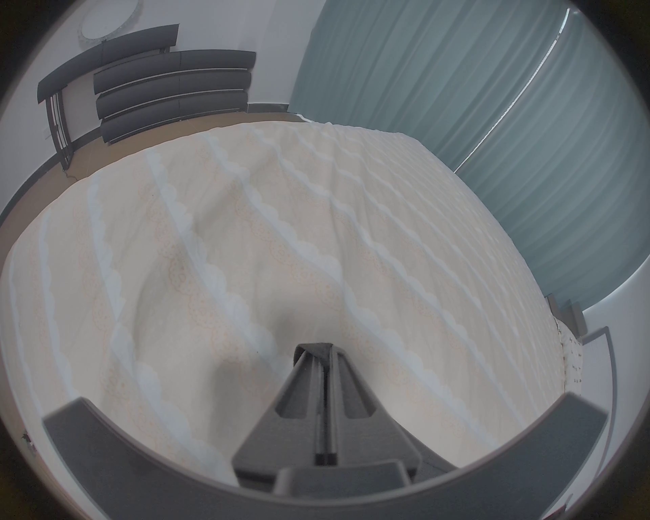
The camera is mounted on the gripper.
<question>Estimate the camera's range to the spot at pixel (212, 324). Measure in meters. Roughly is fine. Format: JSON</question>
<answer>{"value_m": 0.10}</answer>
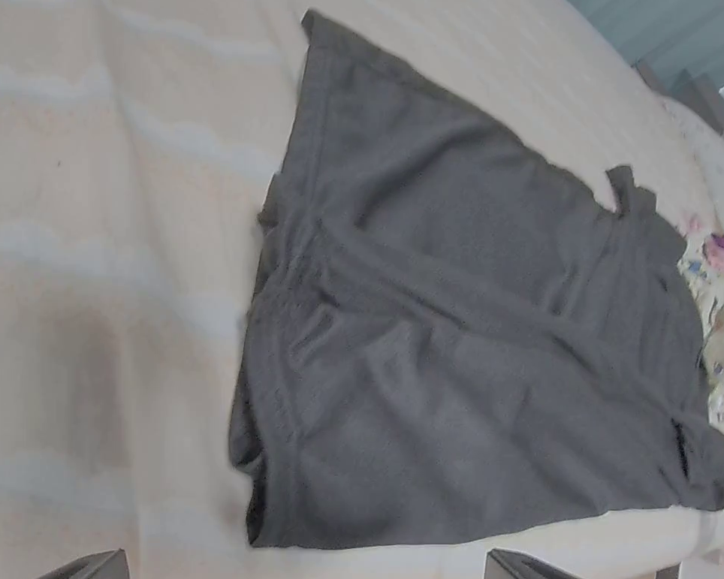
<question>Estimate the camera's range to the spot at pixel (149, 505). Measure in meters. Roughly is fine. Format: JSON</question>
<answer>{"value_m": 0.10}</answer>
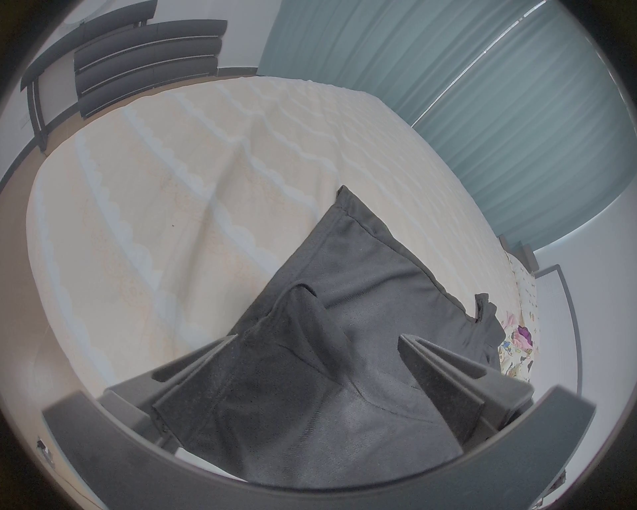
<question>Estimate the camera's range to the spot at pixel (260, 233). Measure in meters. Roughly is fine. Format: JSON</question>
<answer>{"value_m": 0.14}</answer>
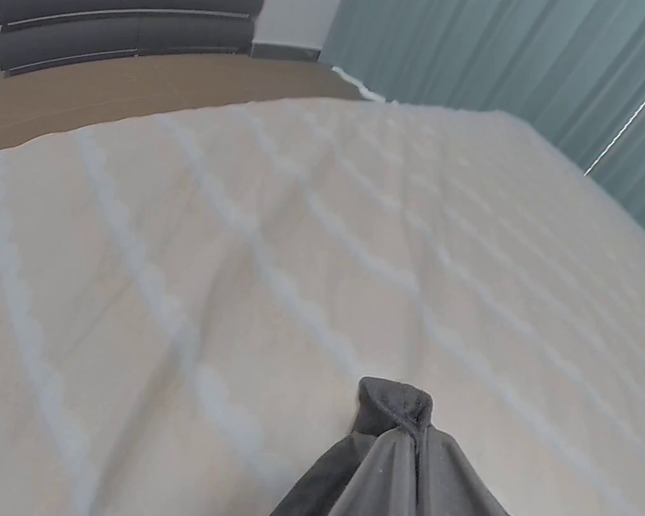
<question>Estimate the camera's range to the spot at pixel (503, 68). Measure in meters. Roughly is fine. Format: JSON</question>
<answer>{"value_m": 1.23}</answer>
